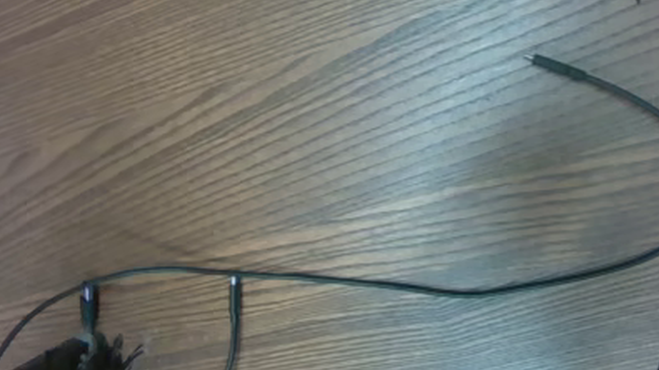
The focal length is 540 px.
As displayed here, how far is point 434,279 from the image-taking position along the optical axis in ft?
1.266

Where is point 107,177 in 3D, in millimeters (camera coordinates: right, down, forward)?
(-177, -7, 461)

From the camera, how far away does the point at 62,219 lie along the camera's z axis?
48.0cm

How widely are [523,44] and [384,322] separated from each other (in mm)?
222

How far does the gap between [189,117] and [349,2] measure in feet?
0.499

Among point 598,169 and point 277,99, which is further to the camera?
point 277,99

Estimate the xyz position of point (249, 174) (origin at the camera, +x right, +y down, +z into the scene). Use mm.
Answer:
(-59, -9, 421)

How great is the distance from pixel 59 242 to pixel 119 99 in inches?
5.33

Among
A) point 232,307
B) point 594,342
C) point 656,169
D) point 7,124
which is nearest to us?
point 656,169

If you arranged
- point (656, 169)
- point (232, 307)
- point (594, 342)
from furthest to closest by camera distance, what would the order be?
point (232, 307) > point (594, 342) > point (656, 169)

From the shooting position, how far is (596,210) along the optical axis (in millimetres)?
344

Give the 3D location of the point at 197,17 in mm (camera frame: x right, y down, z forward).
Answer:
(-98, -127, 417)

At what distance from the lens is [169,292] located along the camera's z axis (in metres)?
0.457

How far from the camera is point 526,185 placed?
0.357 m

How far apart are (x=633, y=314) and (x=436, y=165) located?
167 millimetres

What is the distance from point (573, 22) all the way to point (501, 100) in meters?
0.069

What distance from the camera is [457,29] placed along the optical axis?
35.8 cm

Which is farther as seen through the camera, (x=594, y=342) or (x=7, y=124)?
(x=7, y=124)

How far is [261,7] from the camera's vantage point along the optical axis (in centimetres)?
40.0

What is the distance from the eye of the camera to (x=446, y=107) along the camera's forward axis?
36.7 cm

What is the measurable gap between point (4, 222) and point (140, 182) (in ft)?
0.463

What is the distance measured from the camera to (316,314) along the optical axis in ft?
1.375

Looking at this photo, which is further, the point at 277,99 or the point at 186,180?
the point at 186,180
